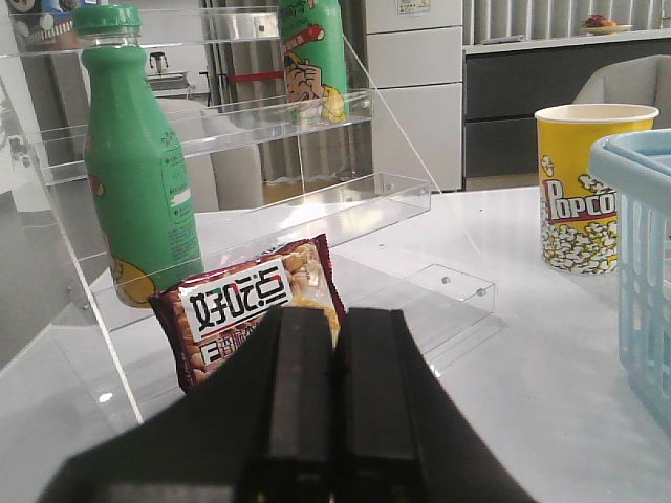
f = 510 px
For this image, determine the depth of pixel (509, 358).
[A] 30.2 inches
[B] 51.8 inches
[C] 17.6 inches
[C] 17.6 inches
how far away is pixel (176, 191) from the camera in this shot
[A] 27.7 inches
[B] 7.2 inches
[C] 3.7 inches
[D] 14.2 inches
[D] 14.2 inches
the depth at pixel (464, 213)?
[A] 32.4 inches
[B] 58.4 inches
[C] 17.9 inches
[A] 32.4 inches
